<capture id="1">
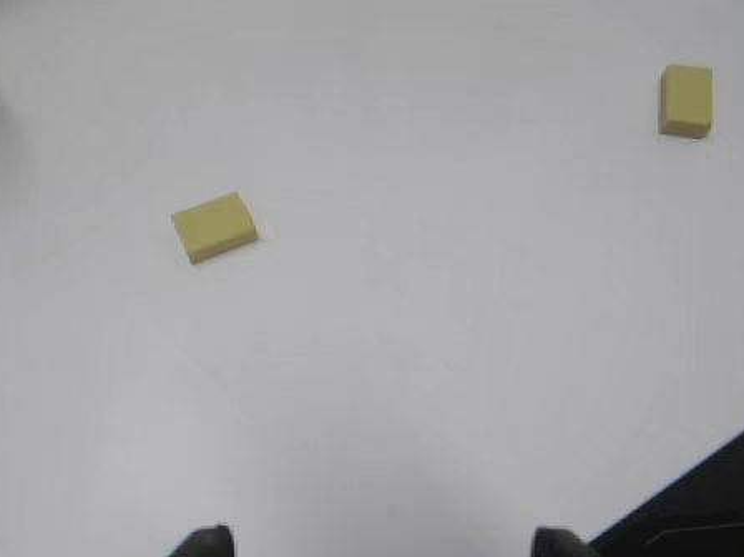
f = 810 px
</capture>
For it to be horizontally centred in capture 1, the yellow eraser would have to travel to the right.
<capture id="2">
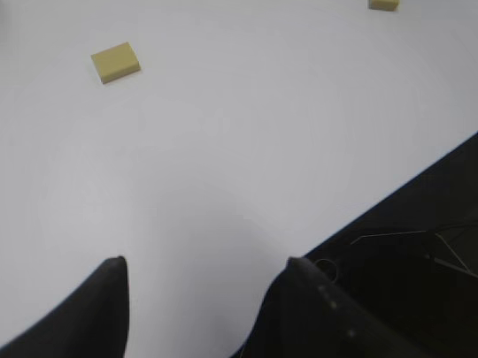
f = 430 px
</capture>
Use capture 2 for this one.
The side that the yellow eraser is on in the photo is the left.
